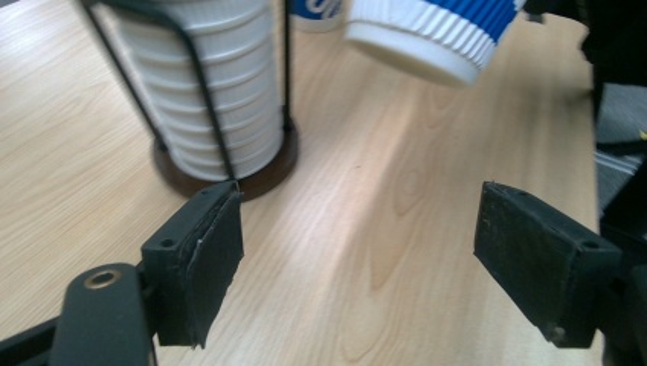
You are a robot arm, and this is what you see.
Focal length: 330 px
**Kindly provide the distance between pixel [470, 121] and pixel [156, 96].
1: 10 inches 2: 18 inches 3: 34 inches 4: 64 inches**
1

**Kindly provide the distance between the held cup at [435, 35] and pixel [229, 298].
1: 3 inches 2: 24 inches 3: 6 inches 4: 12 inches**
3

**Kindly provide the distance between pixel [499, 298] and pixel [498, 177].
1: 6 inches 2: 4 inches**
2

**Kindly provide the distance between pixel [309, 160] and pixel [475, 188].
1: 10 inches 2: 5 inches**
2

**which is deeper pixel [498, 177] or the held cup at [435, 35]
1: the held cup at [435, 35] 2: pixel [498, 177]**
2

**Need the closer of pixel [156, 96] and pixel [309, 160] to the camera.
1: pixel [156, 96] 2: pixel [309, 160]**
1

**What's the distance from my viewpoint to pixel [499, 298]?
1: 57 inches 2: 15 inches 3: 29 inches 4: 8 inches**
4

**Guess how far pixel [229, 298] is from the lens.
1: 14 inches 2: 7 inches**
2

